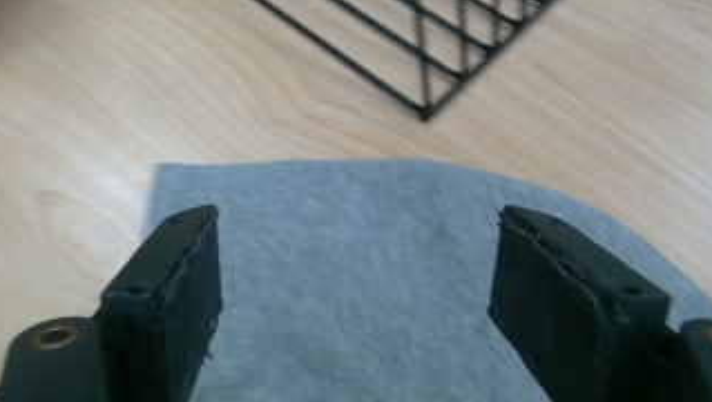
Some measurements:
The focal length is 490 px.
* **the surface at x=594, y=18 distance to camera:** 30.5 centimeters.
* **deeper object, the surface at x=204, y=275 vs the surface at x=168, y=68:** The surface at x=168, y=68.
* **the surface at x=594, y=18 to the surface at x=168, y=68 straight line:** 25.0 centimeters.
* **nearest pick (the surface at x=362, y=340, the surface at x=106, y=59):** The surface at x=362, y=340.
* **the surface at x=275, y=170 distance from viewpoint:** 20.6 centimeters.
* **range to the surface at x=159, y=213:** 18.6 centimeters.
* **line length the surface at x=159, y=213 to the surface at x=106, y=59:** 9.6 centimeters.
